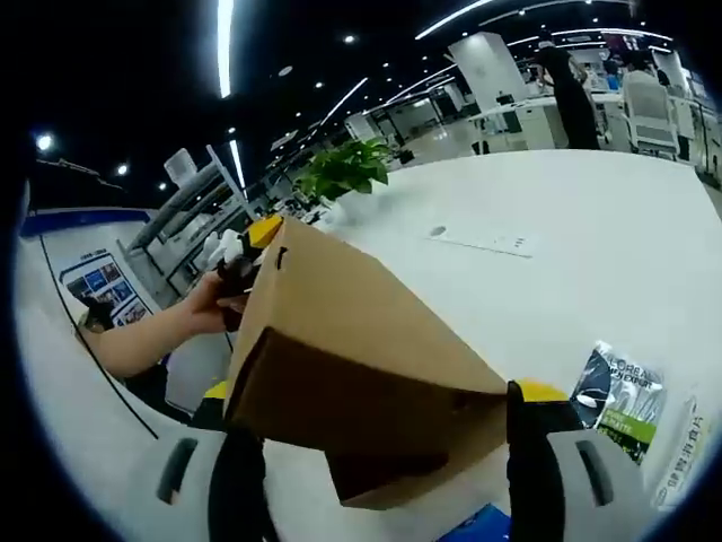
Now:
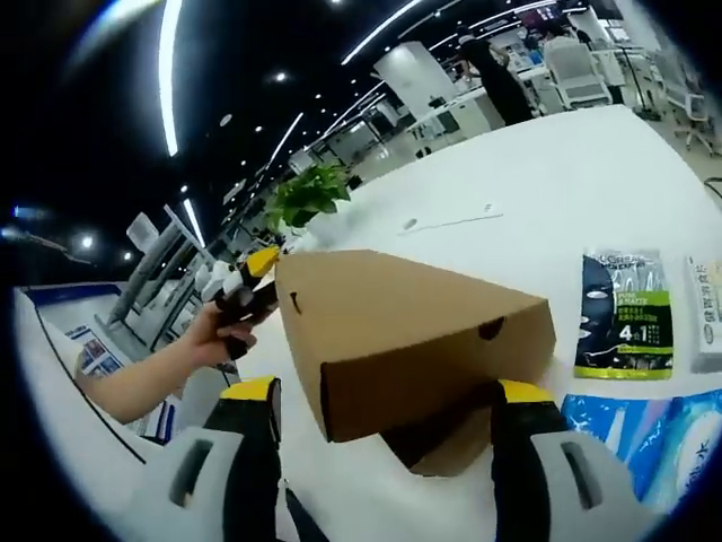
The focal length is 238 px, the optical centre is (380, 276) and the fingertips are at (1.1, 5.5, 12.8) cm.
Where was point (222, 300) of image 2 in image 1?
[223, 270]
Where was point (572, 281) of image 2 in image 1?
[568, 374]
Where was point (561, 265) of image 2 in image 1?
[565, 349]
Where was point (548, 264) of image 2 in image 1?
[553, 342]
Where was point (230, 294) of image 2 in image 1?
[231, 263]
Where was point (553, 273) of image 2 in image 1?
[553, 356]
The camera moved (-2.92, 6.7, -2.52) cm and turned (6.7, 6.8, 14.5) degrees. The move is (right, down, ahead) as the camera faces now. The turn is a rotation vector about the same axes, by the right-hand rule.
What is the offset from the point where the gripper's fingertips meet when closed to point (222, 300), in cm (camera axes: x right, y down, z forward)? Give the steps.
Same point in image 1: (223, 270)
Lens distortion: too large to triangulate
Depth by eye: about 27.0 cm
Right of the camera: about -21.4 cm
Down from the camera: about 3.3 cm
Offset = (right, down, depth) - fingertips = (-21.4, 3.3, 27.0) - (1.1, 5.5, 12.8) = (-22.5, -2.2, 14.2) cm
If I closed now, would that point be between the fingertips? no
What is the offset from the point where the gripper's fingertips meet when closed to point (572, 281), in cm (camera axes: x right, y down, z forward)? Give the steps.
Same point in image 1: (568, 374)
Lens distortion: too large to triangulate
Depth by eye: about 21.4 cm
Right of the camera: about 22.9 cm
Down from the camera: about 0.6 cm
Offset = (right, down, depth) - fingertips = (22.9, 0.6, 21.4) - (1.1, 5.5, 12.8) = (21.8, -4.9, 8.6) cm
If I closed now, would that point be between the fingertips? no
